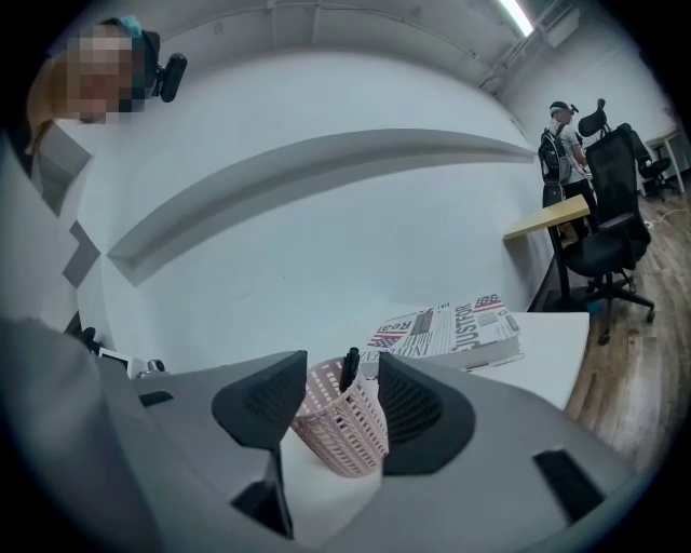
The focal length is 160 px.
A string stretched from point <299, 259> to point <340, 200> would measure 13.0 inches.
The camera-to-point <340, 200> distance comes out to 27.8 inches.
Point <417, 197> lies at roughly 31.4 inches from the camera.
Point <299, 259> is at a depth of 24.9 inches.
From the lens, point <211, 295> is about 21.6 inches away.
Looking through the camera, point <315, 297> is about 24.4 inches away.
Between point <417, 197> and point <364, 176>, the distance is 12.1 inches.
